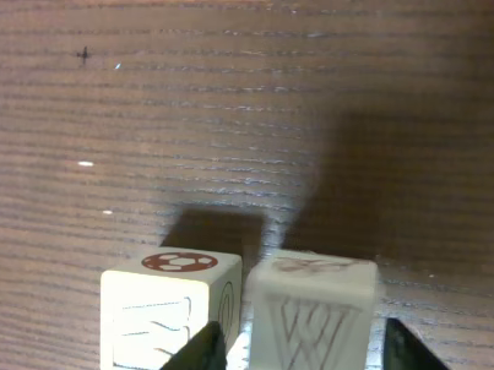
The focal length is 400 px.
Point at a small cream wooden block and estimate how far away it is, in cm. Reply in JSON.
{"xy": [171, 290], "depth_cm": 10.0}
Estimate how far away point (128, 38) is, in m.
0.126
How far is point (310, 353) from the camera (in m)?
0.088
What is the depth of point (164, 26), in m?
0.124
